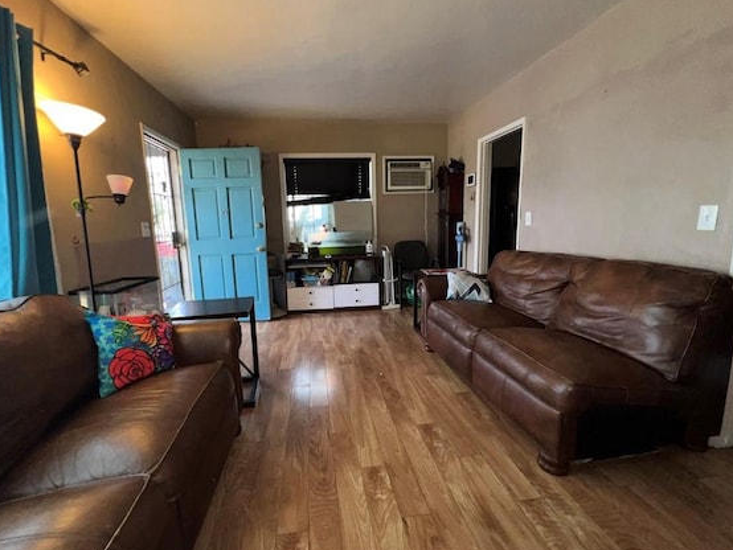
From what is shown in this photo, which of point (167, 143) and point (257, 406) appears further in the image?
point (167, 143)

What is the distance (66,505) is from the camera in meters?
0.80

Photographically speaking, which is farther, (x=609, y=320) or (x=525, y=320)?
(x=525, y=320)

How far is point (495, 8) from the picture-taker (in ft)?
6.62

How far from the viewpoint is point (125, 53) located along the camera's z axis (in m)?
2.37

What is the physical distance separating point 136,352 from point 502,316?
7.03 feet

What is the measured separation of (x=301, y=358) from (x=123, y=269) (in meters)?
1.49

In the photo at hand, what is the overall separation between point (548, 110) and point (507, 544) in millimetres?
2838

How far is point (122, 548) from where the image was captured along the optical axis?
2.48ft

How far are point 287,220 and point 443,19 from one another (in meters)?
2.91

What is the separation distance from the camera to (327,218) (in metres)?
4.50

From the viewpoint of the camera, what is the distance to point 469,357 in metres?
2.16

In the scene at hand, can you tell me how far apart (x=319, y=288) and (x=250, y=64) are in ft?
7.88

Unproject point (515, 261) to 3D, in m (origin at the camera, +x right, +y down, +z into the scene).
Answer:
(1.17, -0.11, 2.73)

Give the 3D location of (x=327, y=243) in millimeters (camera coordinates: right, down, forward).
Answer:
(-506, -397, 4293)

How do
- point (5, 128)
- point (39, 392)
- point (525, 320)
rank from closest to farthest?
point (39, 392)
point (5, 128)
point (525, 320)

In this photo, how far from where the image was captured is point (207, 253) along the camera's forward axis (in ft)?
12.3

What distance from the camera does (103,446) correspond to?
1015 mm

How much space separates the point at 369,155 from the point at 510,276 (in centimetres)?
262

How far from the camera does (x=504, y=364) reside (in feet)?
5.89

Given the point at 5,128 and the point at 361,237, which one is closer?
the point at 5,128

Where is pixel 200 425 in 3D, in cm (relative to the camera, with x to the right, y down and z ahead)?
(-62, 56, 124)

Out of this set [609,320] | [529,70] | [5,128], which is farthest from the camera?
[529,70]
